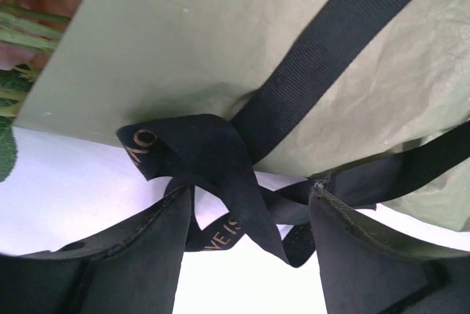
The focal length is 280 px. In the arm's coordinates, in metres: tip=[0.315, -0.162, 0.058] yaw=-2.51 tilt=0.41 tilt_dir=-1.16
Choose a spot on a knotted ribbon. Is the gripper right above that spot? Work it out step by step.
Knotted ribbon: at (215, 157)
Spot straight below the gripper: (249, 191)
Error right in the picture ≈ -0.015 m
Error up in the picture ≈ 0.025 m
Picture right, in the arm's axes = (cos(yaw), sin(yaw)) = (cos(-2.51), sin(-2.51)) = (-0.807, -0.590)
Picture up, in the arm's axes = (-sin(yaw), cos(yaw)) = (0.590, -0.807)
Move = error right · picture right + error up · picture up = -0.015 · (-0.807, -0.590) + 0.025 · (0.590, -0.807) = (0.027, -0.011) m
Target = tip + move = (0.315, -0.162) + (0.027, -0.011) = (0.342, -0.173) m
Length of the move = √(0.027² + (-0.011)²) = 0.029 m
Lined up (within 0.02 m)? 0.029 ≥ 0.02, so no
